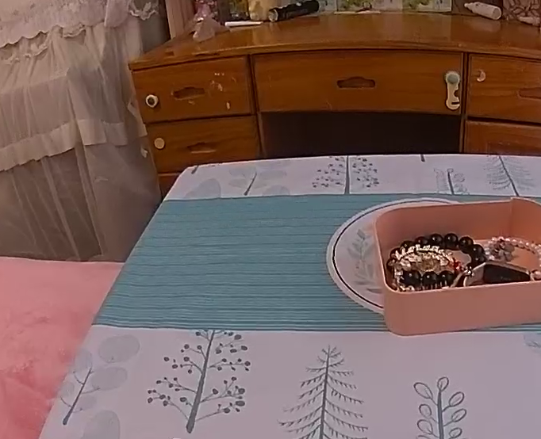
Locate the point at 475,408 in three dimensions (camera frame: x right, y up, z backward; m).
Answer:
(0.144, -0.133, -0.306)

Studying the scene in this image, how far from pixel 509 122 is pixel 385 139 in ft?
1.025

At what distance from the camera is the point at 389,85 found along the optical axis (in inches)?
42.59

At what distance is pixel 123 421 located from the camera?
35.3 cm

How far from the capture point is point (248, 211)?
0.587 metres

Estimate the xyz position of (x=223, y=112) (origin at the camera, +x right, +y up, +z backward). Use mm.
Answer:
(-126, 275, -1231)

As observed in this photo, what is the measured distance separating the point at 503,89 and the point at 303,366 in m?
0.905

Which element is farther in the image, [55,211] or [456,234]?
[55,211]

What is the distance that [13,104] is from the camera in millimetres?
1313

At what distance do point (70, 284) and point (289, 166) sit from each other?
395 mm

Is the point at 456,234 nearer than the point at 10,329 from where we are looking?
Yes

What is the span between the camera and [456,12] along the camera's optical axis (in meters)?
1.400

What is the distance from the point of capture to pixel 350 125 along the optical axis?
3.980ft

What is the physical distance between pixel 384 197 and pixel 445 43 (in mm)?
619

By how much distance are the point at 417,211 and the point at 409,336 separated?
0.447ft

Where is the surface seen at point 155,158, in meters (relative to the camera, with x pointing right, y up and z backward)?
(-0.329, 0.177, -1.361)

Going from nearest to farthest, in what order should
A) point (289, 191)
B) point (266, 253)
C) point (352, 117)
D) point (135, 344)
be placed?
point (135, 344)
point (266, 253)
point (289, 191)
point (352, 117)

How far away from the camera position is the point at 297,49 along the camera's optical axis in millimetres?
1101

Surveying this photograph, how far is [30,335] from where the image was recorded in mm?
657

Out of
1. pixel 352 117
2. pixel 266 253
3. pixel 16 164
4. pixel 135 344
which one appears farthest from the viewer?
pixel 16 164

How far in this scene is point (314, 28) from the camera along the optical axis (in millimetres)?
1253

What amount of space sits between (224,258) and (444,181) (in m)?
0.290

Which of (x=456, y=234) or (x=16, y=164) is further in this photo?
(x=16, y=164)
